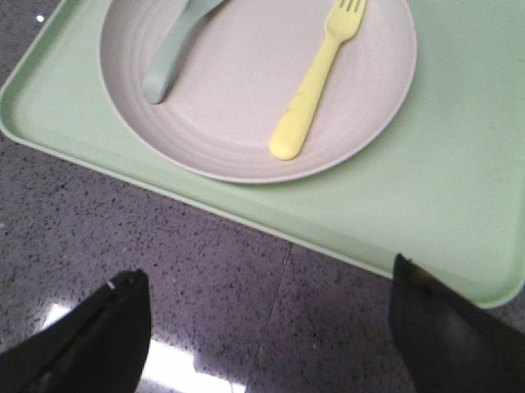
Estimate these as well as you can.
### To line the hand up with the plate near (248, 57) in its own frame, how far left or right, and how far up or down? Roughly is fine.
Left: 1 inch; up: 2 inches.

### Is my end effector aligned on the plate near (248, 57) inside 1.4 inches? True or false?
False.

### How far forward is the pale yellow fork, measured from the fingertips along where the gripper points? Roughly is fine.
10 inches.

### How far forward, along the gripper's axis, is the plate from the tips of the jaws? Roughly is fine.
9 inches.

